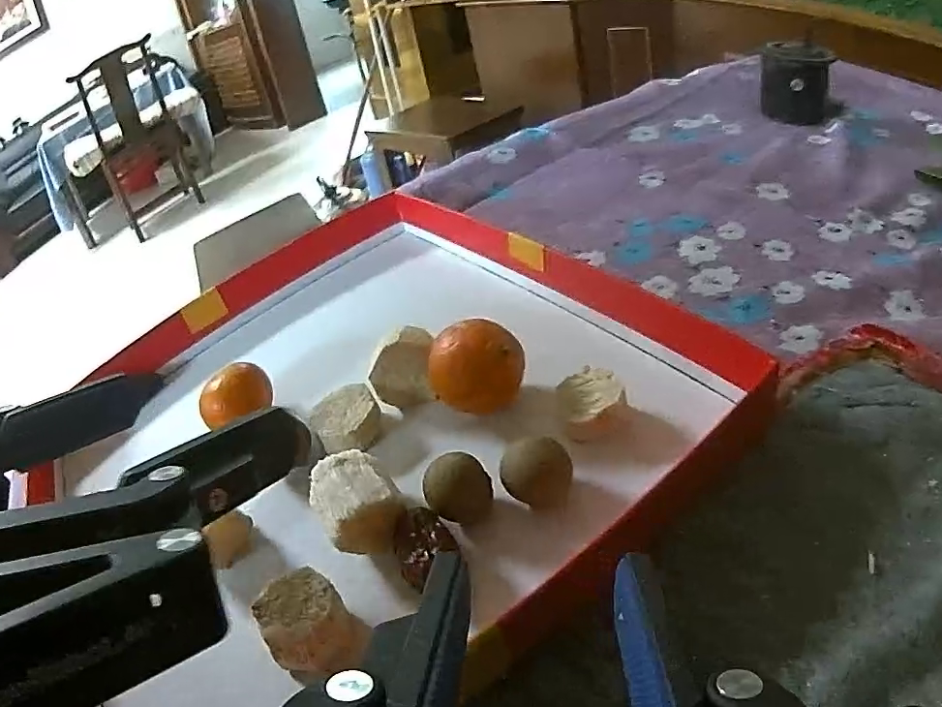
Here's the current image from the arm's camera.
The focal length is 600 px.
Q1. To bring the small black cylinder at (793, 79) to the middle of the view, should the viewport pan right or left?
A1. right

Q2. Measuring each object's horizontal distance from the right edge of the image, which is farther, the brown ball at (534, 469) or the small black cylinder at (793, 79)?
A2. the brown ball

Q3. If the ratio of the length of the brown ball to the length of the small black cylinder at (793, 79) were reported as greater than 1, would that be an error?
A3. yes

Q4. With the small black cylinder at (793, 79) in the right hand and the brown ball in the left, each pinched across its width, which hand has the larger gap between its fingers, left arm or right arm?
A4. right arm

